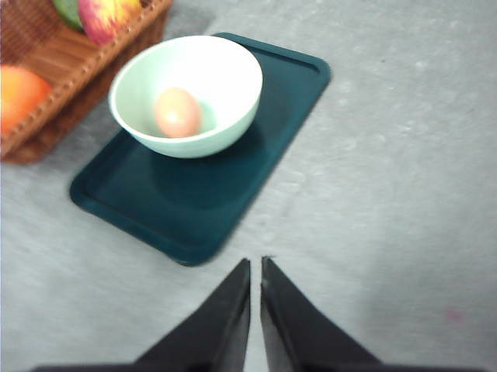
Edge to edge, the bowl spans 12.5 cm.
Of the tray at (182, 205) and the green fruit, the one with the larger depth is the green fruit.
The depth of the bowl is 34.3 cm.
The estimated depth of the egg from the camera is 31.5 cm.
